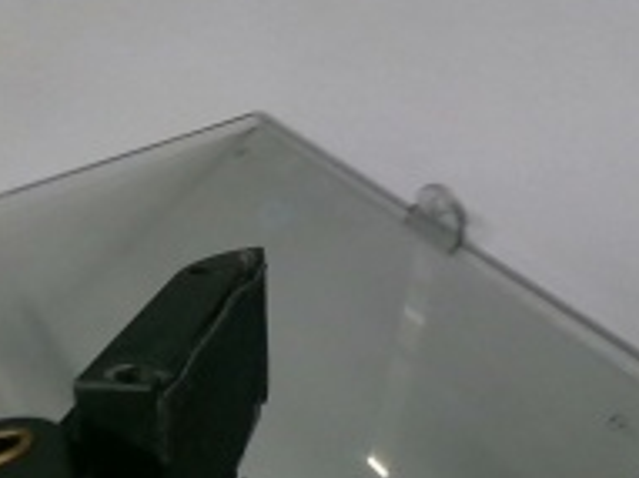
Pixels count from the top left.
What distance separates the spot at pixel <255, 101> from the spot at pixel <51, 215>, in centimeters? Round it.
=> About 8 centimeters, straight-line.
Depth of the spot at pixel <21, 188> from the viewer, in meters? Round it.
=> Approximately 0.28 meters.
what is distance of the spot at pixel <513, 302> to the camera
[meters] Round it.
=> Depth: 0.18 meters.
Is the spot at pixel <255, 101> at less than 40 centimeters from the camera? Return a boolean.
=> True
